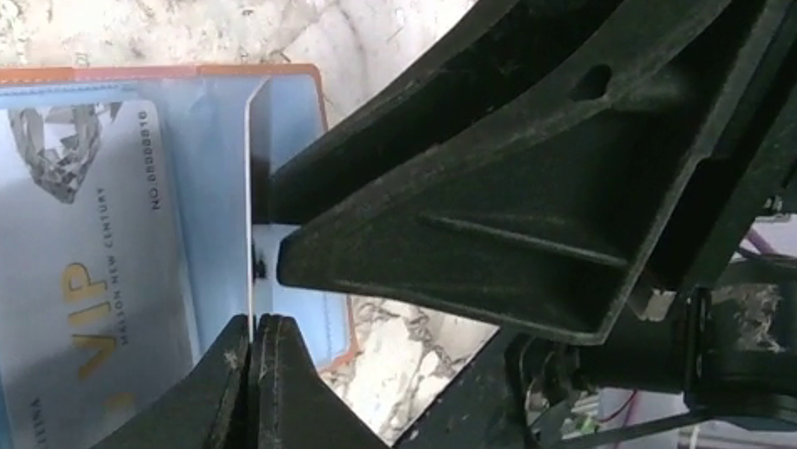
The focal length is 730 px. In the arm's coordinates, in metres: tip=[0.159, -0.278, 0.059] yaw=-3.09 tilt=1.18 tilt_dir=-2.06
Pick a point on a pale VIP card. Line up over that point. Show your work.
Pale VIP card: pixel (66, 163)
Where the gripper would land: (124, 321)
Error right in the picture: about -0.017 m
Error up in the picture: about 0.037 m
Picture right, in the arm's axes = (cos(yaw), sin(yaw)) = (cos(-3.09), sin(-3.09)) = (-0.999, -0.052)
Picture up, in the arm's axes = (-sin(yaw), cos(yaw)) = (0.052, -0.999)
Move = error right * picture right + error up * picture up = -0.017 * (-0.999, -0.052) + 0.037 * (0.052, -0.999) = (0.019, -0.036) m
Goal = tip + move = (0.159, -0.278) + (0.019, -0.036) = (0.178, -0.314) m
Length of the move = sqrt(0.019^2 + (-0.036)^2) = 0.041 m
Lined up already (within 0.02 m)? 0.041 >= 0.02, so no
